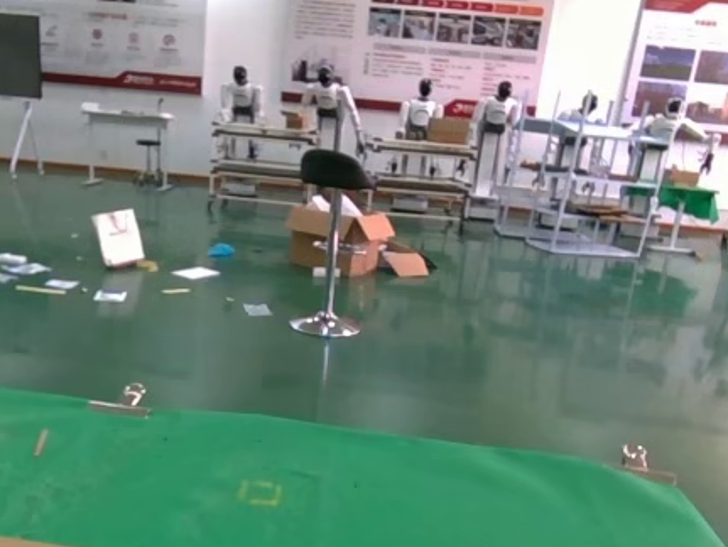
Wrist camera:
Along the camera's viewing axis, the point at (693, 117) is 4.62 m out.
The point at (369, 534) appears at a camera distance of 0.56 m.
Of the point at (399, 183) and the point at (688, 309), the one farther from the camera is the point at (399, 183).
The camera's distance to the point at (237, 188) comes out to 5.16 m.
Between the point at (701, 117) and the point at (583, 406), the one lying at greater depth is the point at (701, 117).
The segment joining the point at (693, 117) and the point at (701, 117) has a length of 0.05 m.
